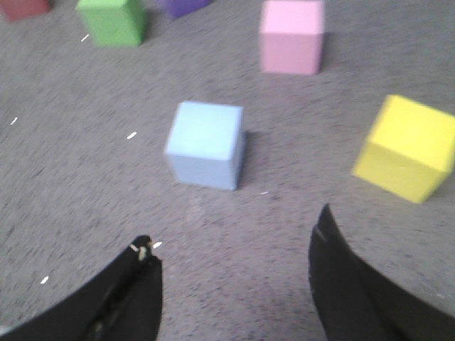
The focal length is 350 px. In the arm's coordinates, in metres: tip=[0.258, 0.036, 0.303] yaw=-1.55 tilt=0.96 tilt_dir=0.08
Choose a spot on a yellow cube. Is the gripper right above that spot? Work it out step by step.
Yellow cube: at (409, 148)
Where the gripper would land: (257, 340)
Offset right in the image: about 0.135 m
Offset up in the image: about 0.130 m
Image right, in the arm's axes = (cos(yaw), sin(yaw)) = (cos(-1.55), sin(-1.55)) = (0.021, -1.000)
Image up, in the arm's axes = (-sin(yaw), cos(yaw)) = (1.000, 0.021)
Move = offset right * image right + offset up * image up = 0.135 * (0.021, -1.000) + 0.130 * (1.000, 0.021) = (0.133, -0.132) m
Goal = tip + move = (0.258, 0.036) + (0.133, -0.132) = (0.391, -0.096) m
Distance to move = sqrt(0.133^2 + (-0.132)^2) = 0.187 m
Lined up (within 0.02 m)? 0.187 >= 0.02, so no
